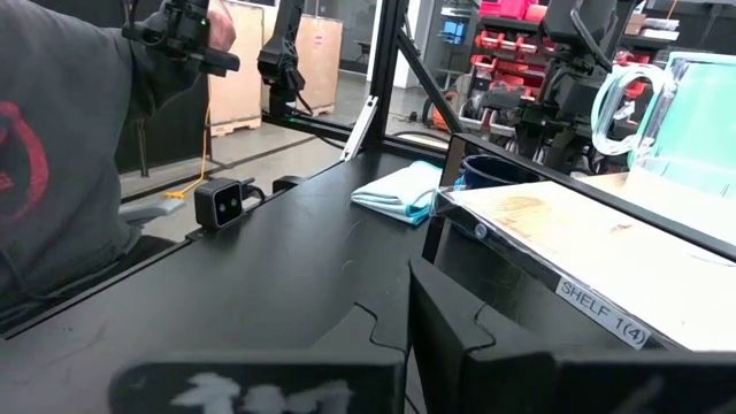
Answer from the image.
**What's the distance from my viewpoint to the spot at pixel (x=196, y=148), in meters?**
2.62 m

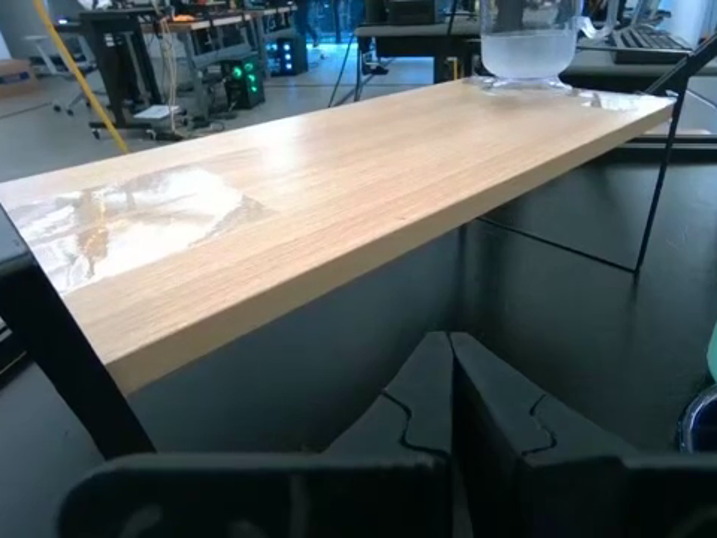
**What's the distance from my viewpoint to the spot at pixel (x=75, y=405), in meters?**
0.12 m

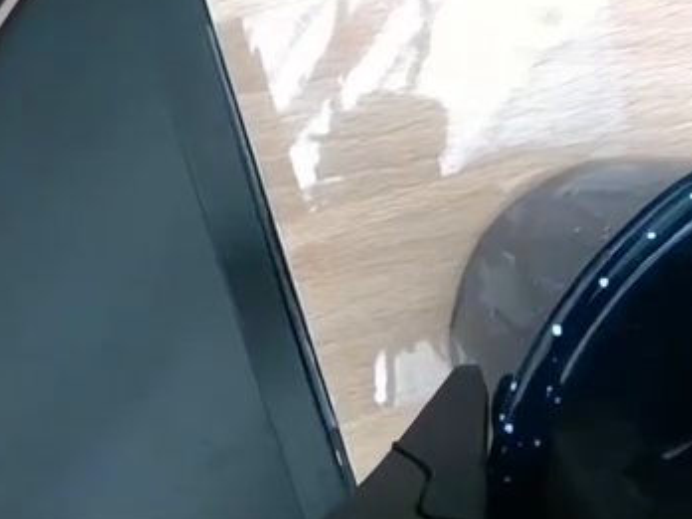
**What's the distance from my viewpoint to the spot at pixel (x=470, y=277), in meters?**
0.16 m

